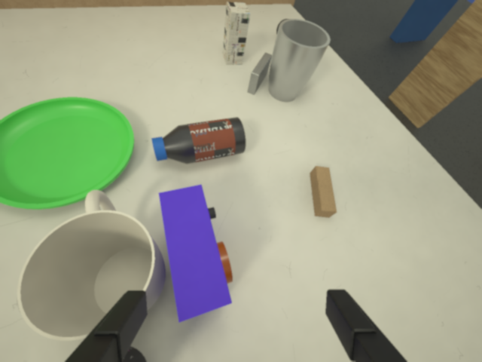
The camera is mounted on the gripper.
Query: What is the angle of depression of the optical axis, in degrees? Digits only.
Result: 59
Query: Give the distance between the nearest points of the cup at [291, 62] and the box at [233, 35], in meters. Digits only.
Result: 0.06
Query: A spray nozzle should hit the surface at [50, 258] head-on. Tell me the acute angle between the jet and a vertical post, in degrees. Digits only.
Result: 89
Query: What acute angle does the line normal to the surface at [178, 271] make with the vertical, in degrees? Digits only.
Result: 0
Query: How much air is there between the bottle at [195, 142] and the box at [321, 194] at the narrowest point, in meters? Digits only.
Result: 0.10
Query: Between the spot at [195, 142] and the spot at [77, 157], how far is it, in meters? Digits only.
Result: 0.16
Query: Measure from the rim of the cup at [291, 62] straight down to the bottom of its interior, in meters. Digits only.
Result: 0.10
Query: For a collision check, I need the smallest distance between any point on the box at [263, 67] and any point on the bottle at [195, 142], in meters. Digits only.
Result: 0.11
